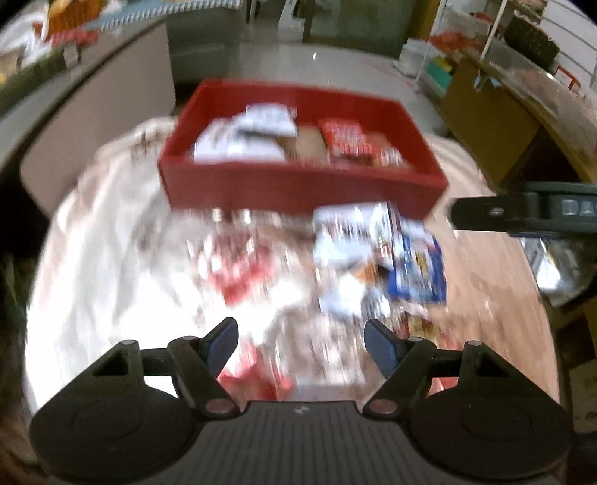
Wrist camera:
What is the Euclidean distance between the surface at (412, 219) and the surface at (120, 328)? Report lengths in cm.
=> approx 31.8 centimeters
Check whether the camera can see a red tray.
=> Yes.
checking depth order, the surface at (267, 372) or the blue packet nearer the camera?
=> The surface at (267, 372), it seems.
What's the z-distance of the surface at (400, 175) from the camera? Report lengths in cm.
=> Its depth is about 24.3 centimeters.
